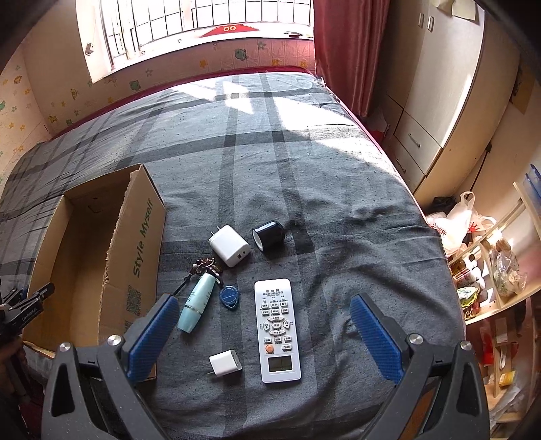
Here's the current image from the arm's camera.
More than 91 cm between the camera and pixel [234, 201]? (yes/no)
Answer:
No
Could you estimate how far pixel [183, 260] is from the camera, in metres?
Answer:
Approximately 0.31 m
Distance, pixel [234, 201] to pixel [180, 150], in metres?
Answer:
Approximately 0.24 m
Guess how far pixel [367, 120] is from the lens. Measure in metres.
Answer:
Approximately 1.12 m
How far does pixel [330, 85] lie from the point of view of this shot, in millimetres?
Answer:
Approximately 932 mm
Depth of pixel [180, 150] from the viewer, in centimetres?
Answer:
Approximately 46 cm
